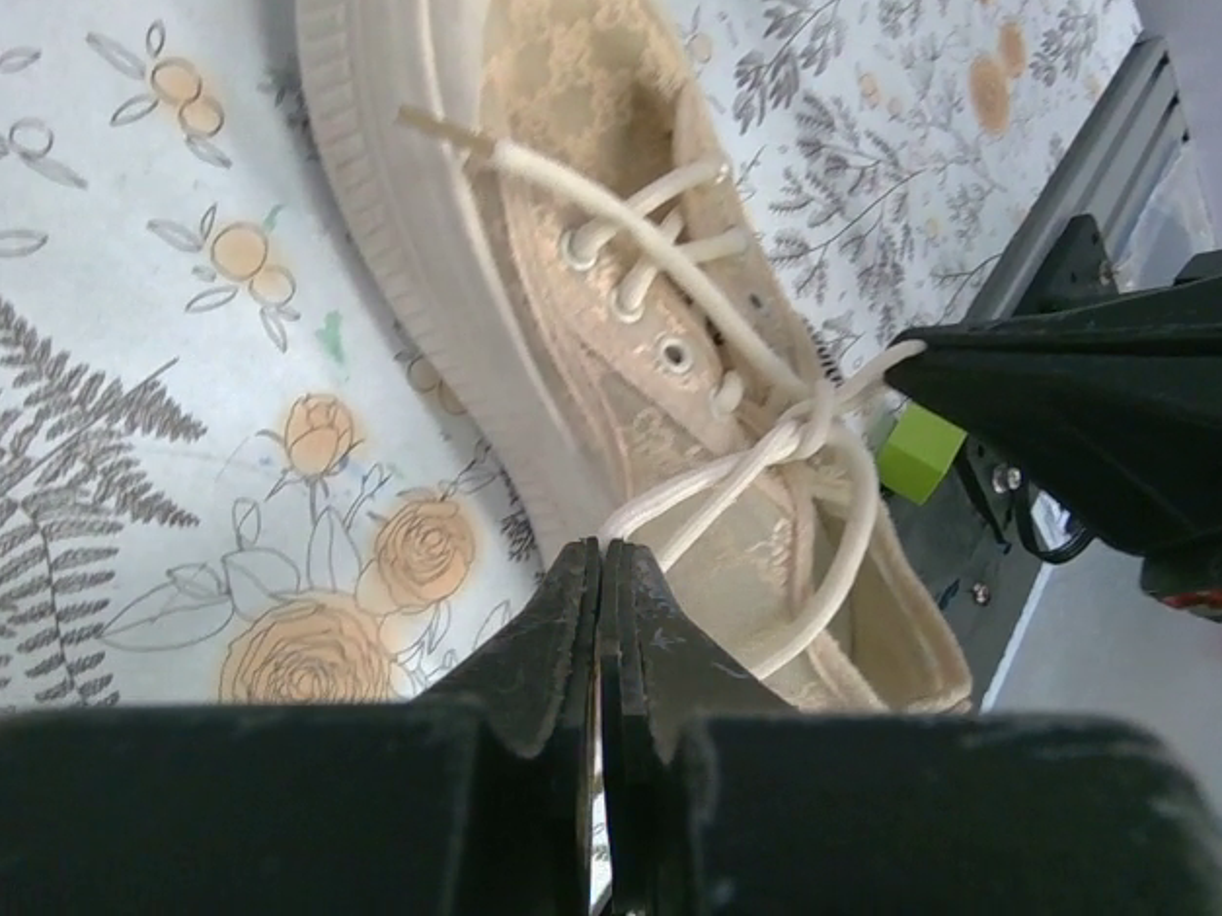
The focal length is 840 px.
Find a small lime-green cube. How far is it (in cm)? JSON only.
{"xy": [926, 439], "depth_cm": 33.2}
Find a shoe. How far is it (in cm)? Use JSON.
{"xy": [587, 375], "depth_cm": 18.2}
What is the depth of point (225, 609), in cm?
18.2
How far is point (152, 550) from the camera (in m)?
0.173
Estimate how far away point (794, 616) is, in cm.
18.5
